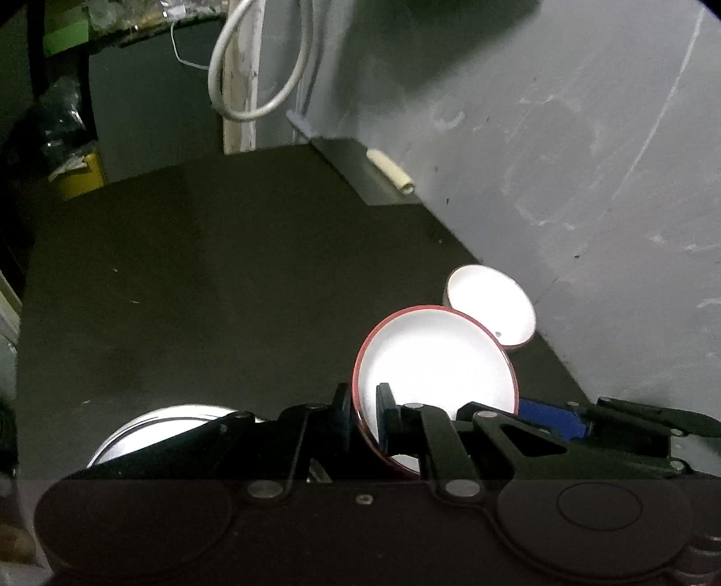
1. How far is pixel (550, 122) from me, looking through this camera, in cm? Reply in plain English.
Approximately 22.9 cm.
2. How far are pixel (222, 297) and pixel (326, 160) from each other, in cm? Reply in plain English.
~26.3 cm
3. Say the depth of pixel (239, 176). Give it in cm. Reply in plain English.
37.2 cm from the camera.
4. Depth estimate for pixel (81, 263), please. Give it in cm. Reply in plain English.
The camera is 24.9 cm from pixel (81, 263).
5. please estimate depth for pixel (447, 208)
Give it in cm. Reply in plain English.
37.9 cm or so.
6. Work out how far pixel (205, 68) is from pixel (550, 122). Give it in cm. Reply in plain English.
94.9 cm
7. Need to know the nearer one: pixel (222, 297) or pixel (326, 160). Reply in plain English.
I'd say pixel (222, 297).
